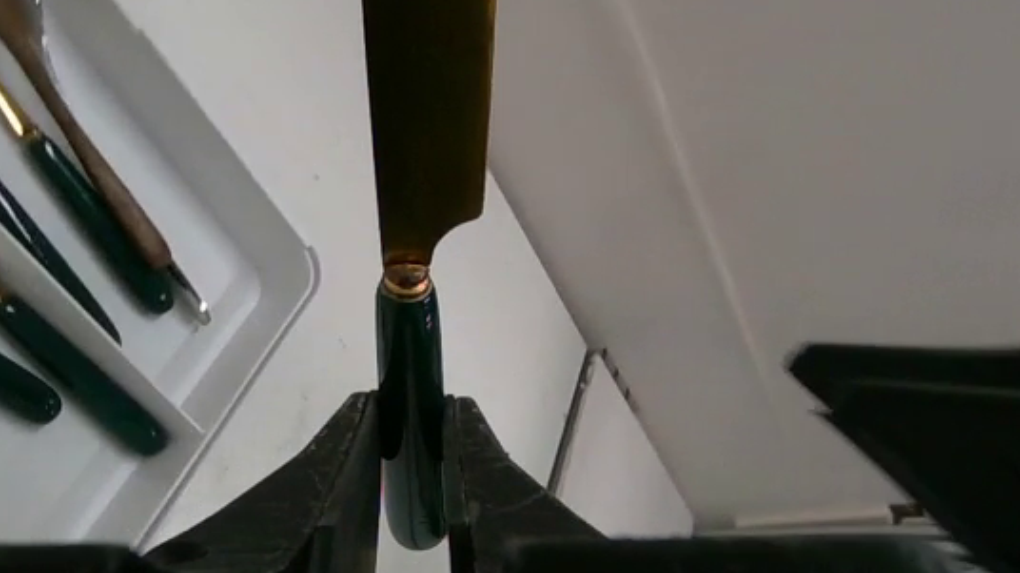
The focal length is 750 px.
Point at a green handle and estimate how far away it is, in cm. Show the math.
Pixel: (143, 280)
Edges: (29, 135), (168, 307)
Size in pixels = √((168 − 29)² + (307 − 135)²) = 221 px
Actual size ≈ 8.4 cm
Depth = focal length × actual size ÷ size in pixels = 750 × 8.4 ÷ 221 = 28.5 cm
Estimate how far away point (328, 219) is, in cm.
43.0
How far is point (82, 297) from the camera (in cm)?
28.6
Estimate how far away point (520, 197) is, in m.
0.63
